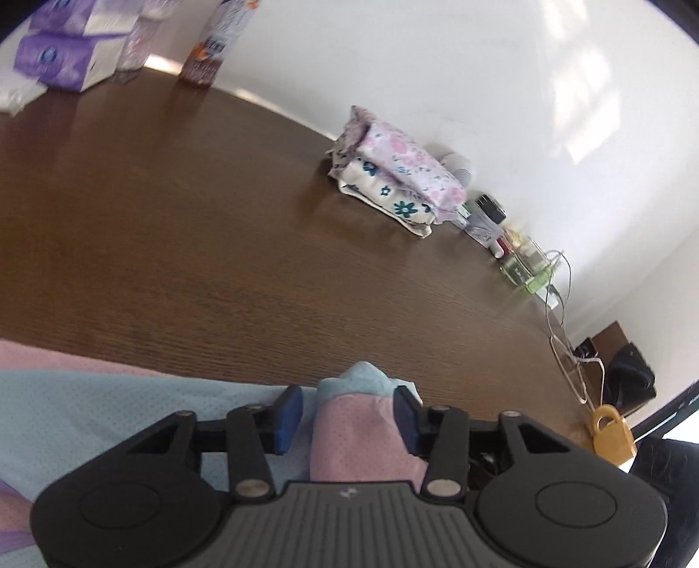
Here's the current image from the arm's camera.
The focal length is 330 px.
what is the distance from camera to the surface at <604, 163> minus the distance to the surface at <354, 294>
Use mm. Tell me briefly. The surface at <604, 163> is farther from the camera than the surface at <354, 294> by 364 mm.
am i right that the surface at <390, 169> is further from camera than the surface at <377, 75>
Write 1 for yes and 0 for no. 0
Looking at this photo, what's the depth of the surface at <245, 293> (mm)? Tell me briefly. The z-distance from the camera to the surface at <245, 293> is 209 mm.
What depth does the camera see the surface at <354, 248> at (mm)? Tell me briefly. From the lens, the surface at <354, 248> is about 334 mm away.
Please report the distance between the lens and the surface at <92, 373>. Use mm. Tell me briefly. The range from the camera to the surface at <92, 373> is 113 mm.
